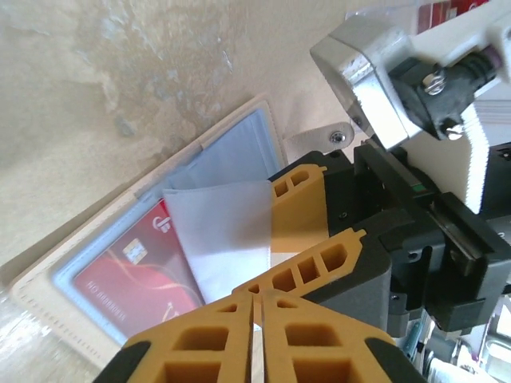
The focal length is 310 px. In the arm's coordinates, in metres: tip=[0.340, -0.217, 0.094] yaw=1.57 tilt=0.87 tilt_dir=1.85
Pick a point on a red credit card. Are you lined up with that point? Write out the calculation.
Red credit card: at (140, 285)
Spot straight below the gripper: (126, 234)
Offset right in the picture ≈ 0.005 m
Offset up in the picture ≈ -0.030 m
Picture right, in the arm's axes = (cos(yaw), sin(yaw)) = (cos(1.57), sin(1.57)) = (0.001, 1.000)
Picture up, in the arm's axes = (-sin(yaw), cos(yaw)) = (-1.000, 0.001)
Move = offset right * picture right + offset up * picture up = 0.005 * (0.001, 1.000) + (-0.030) * (-1.000, 0.001) = (0.030, 0.005) m
Target = tip + move = (0.340, -0.217) + (0.030, 0.005) = (0.370, -0.212) m
Distance to move = sqrt(0.030^2 + 0.005^2) = 0.030 m
Lined up (within 0.02 m)? 0.030 >= 0.02, so no
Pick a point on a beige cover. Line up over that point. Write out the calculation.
Beige cover: at (33, 289)
Spot straight below the gripper: (126, 234)
Offset right in the picture ≈ -0.039 m
Offset up in the picture ≈ -0.012 m
Picture right, in the arm's axes = (cos(yaw), sin(yaw)) = (cos(1.57), sin(1.57)) = (0.001, 1.000)
Picture up, in the arm's axes = (-sin(yaw), cos(yaw)) = (-1.000, 0.001)
Move = offset right * picture right + offset up * picture up = -0.039 * (0.001, 1.000) + (-0.012) * (-1.000, 0.001) = (0.012, -0.039) m
Target = tip + move = (0.340, -0.217) + (0.012, -0.039) = (0.352, -0.256) m
Distance to move = sqrt(0.012^2 + (-0.039)^2) = 0.041 m
Already lined up (within 0.02 m)? 0.041 >= 0.02, so no
